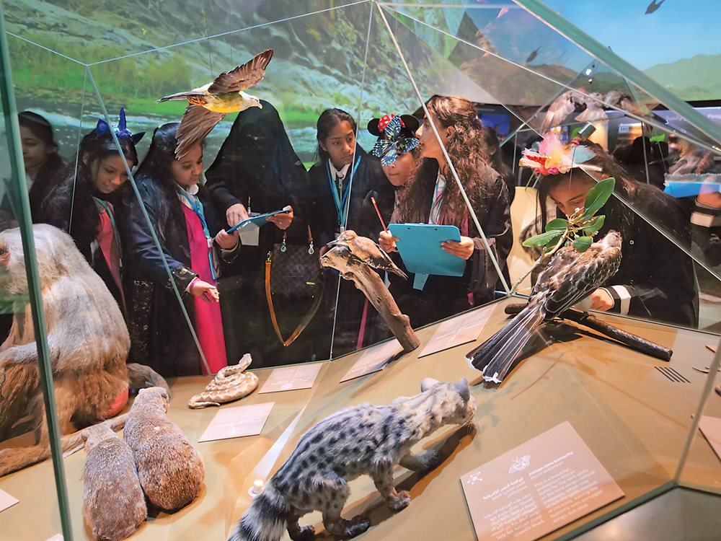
### Depth comparison between the bird tail feather @ [507, 343] and the louis vuitton handbag @ [293, 282]: which is farther?
(A) the bird tail feather
(B) the louis vuitton handbag
(B)

### How long is the exhibit label card @ [458, 331] at its longest point?
(A) 13 centimetres
(B) 28 centimetres
(C) 6 centimetres
(B)

### Guess how far the exhibit label card @ [458, 331] is from the lens.
(A) 94 centimetres
(B) 55 centimetres
(C) 162 centimetres
(C)

### Does the bird tail feather @ [507, 343] fit in 12 centimetres of space side to side?
(A) No
(B) Yes
(B)

### Which is larger when measured along its greatest length, the blue clipboard @ [427, 248] or the louis vuitton handbag @ [293, 282]?
(A) the blue clipboard
(B) the louis vuitton handbag
(B)

